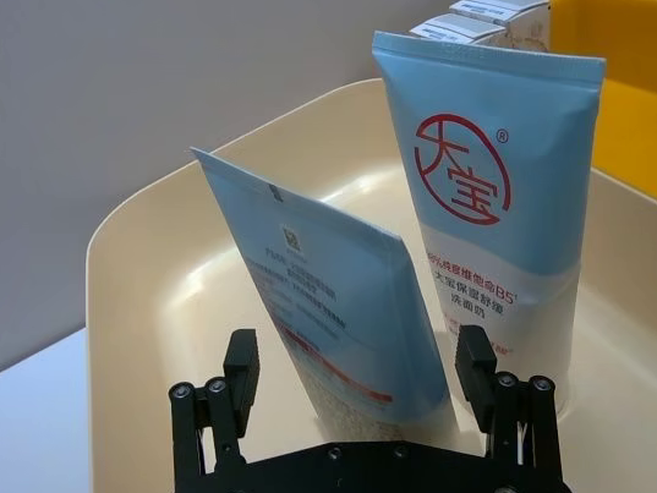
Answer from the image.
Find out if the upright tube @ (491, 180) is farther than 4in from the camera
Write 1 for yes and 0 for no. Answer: 1
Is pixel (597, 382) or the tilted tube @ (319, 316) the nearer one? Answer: tilted tube @ (319, 316)
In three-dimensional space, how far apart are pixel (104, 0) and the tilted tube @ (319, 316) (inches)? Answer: 10.4
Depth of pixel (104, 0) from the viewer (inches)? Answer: 11.2
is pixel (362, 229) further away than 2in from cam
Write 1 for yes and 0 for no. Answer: 1
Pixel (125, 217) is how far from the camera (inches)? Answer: 13.5
